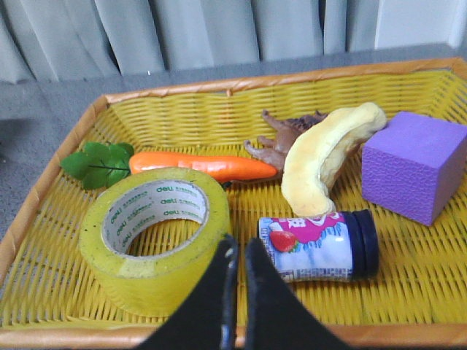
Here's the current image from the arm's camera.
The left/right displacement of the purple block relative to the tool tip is 134 mm to the right.
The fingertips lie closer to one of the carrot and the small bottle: the small bottle.
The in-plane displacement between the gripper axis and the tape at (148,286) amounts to 57 mm to the left and 84 mm down.
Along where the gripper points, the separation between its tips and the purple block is 153 mm.
